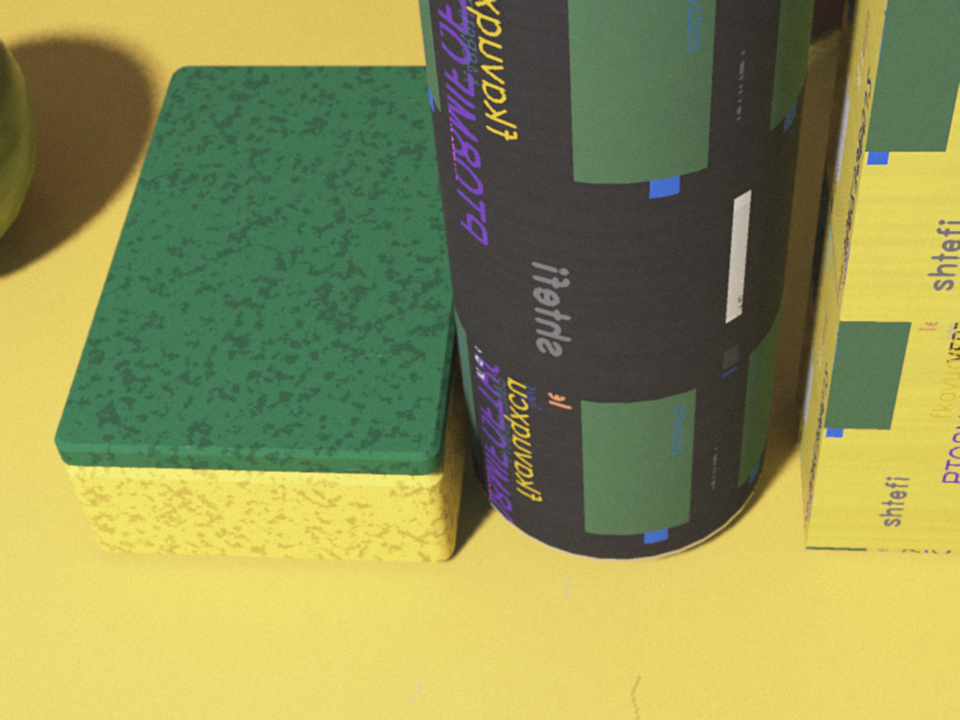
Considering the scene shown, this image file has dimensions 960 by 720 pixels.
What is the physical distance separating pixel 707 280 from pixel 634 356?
0.054ft

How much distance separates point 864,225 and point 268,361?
0.10 m

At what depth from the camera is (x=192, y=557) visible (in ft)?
0.94

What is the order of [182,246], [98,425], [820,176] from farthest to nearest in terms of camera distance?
[820,176]
[182,246]
[98,425]

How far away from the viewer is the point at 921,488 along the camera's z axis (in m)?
0.26

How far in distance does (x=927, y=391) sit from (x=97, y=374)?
0.446ft

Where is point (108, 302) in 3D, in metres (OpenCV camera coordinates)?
(-0.066, -0.010, 0.285)

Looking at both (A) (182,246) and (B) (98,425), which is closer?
(B) (98,425)

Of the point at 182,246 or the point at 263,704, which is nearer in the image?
the point at 263,704

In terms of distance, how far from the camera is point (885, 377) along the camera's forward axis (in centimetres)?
24.2

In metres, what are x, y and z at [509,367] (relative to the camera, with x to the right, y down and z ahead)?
(0.004, 0.001, 0.246)

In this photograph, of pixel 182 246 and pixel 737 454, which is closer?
pixel 737 454

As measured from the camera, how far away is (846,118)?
23.0 centimetres

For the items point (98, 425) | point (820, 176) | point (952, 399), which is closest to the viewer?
point (952, 399)

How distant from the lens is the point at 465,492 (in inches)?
11.49

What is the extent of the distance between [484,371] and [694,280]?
4.3 cm

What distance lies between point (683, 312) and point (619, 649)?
68mm

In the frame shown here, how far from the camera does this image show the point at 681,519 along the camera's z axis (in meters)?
0.27

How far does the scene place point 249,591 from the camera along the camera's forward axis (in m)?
0.28

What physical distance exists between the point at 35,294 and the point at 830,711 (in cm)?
17.9

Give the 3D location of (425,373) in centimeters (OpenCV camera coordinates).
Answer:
(-0.9, 0.2, 26.9)

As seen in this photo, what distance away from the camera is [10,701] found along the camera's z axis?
270 mm

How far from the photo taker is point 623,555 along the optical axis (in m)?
0.27
